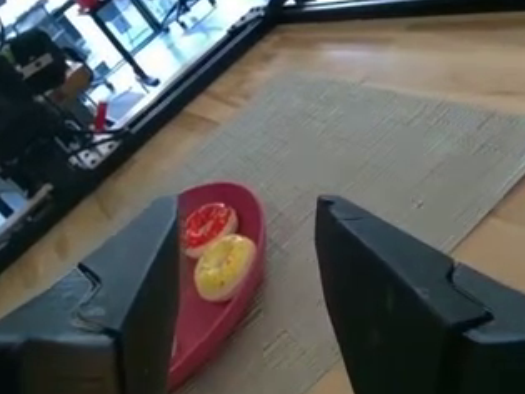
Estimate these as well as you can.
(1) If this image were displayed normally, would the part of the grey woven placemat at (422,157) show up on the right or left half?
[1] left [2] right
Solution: 2
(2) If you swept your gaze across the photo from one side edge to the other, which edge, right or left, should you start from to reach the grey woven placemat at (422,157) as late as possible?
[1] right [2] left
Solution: 2
